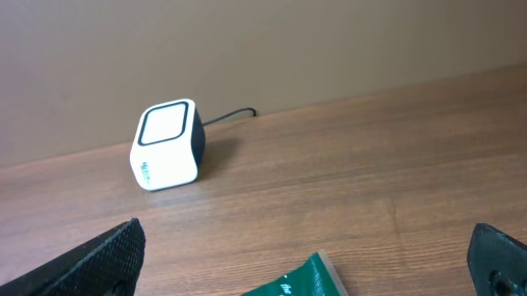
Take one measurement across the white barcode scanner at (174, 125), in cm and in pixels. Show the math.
Actual size ≈ 11.2 cm
Edge pixels: (152, 105), (203, 152)
Size in pixels = √((203 − 152)² + (152 − 105)²) = 69 px
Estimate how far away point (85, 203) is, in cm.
49.2
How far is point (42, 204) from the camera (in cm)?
51.7
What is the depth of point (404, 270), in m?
0.284
